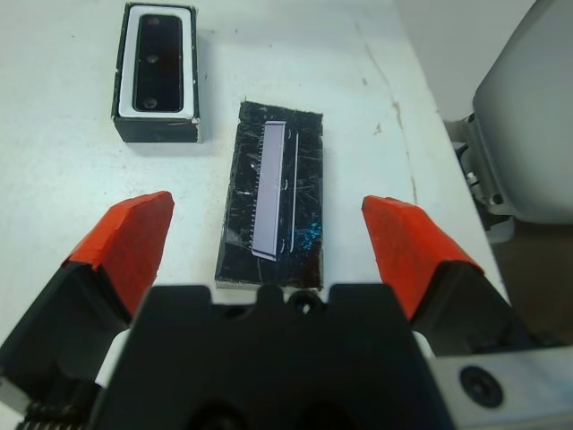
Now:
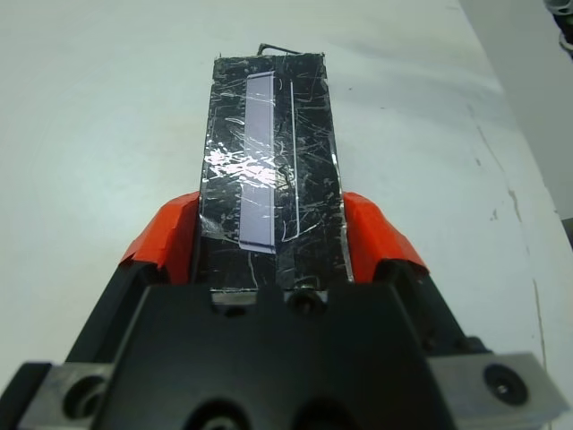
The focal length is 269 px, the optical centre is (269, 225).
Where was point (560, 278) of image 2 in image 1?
[437, 170]
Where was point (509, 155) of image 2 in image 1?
[395, 67]
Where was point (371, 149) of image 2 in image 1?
[263, 90]
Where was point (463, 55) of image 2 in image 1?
out of view
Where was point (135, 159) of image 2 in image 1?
[32, 153]
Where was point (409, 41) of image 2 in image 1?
out of view
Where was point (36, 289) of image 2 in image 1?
out of view
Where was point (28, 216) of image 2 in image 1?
out of view
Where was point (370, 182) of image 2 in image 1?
hidden
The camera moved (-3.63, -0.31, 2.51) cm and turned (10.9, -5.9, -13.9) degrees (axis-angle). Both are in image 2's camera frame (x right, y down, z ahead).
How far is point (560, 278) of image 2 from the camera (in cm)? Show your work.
Same point in image 1: (437, 170)
Lens distortion: too large to triangulate
Estimated depth ~ 16.5 cm
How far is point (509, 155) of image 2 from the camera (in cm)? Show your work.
Same point in image 1: (395, 67)
Lens distortion: small
With the camera's turn undone = (395, 67) rotated by (-10.9, 5.9, 13.9) degrees = (447, 158)
Disparity in x = 447 - 509 = -62 px
Pixels from centre = 447 - 269 = 178 px
Depth = (focal length * move right - pixels from centre * move ahead) / disparity = (269 * (-3.63) - 178 * 2.51) / (-62) = (-976.47 - 446.78) / (-62) = -1423.25 / (-62) = 23.0 cm
